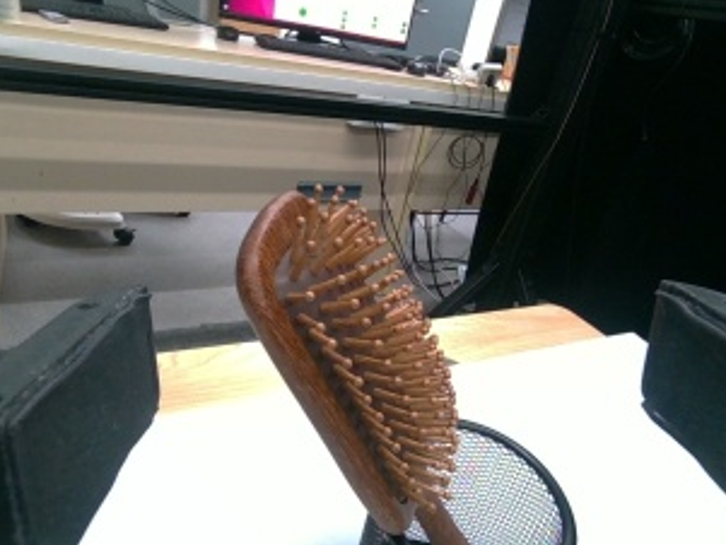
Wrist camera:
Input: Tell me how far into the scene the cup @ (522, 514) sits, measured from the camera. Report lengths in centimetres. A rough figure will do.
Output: 24
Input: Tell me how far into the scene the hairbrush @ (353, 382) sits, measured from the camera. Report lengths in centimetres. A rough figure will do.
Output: 16
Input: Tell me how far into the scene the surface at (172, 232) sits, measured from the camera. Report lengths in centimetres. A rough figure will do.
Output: 193
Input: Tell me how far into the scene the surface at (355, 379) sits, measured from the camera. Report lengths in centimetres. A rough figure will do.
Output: 16
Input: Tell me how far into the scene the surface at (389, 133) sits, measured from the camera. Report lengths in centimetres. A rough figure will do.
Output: 153
